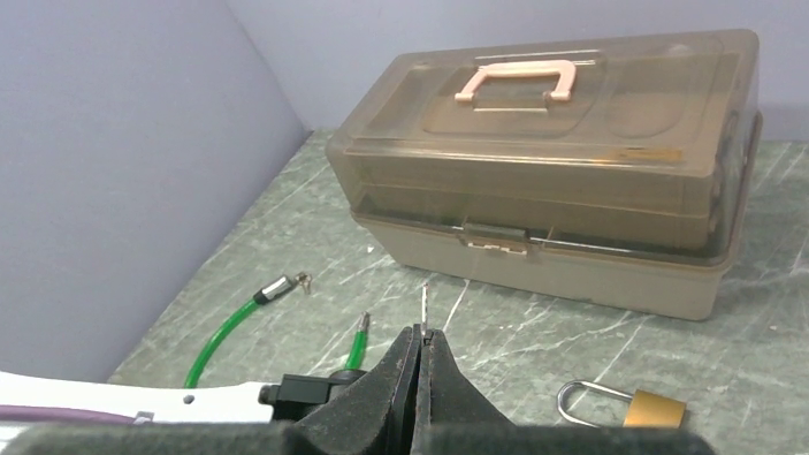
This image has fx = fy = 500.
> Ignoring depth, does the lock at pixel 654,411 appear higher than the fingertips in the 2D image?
No.
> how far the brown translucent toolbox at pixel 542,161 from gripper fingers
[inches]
It measures 12.6 inches.
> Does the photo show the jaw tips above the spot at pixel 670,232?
No.
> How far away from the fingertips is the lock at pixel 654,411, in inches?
Close to 15.1 inches.
